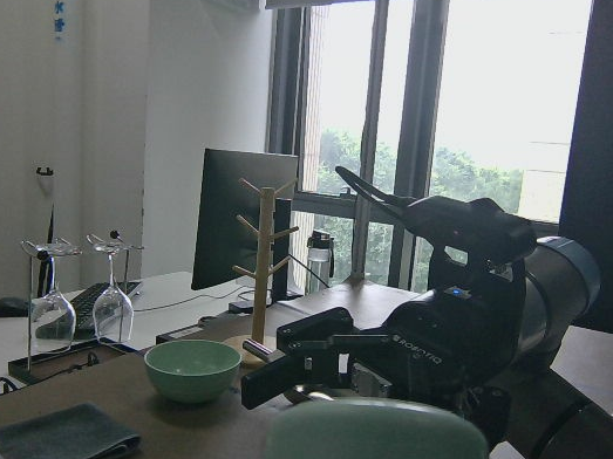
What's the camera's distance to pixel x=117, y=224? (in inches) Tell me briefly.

The range from the camera to pixel x=117, y=224 is 102.9 inches.

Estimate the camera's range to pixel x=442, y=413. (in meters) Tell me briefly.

In camera coordinates, pixel x=442, y=413 has a depth of 0.116 meters.

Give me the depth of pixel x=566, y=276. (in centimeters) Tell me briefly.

The distance from the camera to pixel x=566, y=276 is 44.3 centimeters.

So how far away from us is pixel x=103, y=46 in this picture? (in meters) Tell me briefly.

From the lens, pixel x=103, y=46 is about 2.510 meters away.

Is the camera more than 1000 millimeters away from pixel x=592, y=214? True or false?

true

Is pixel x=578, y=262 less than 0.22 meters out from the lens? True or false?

false

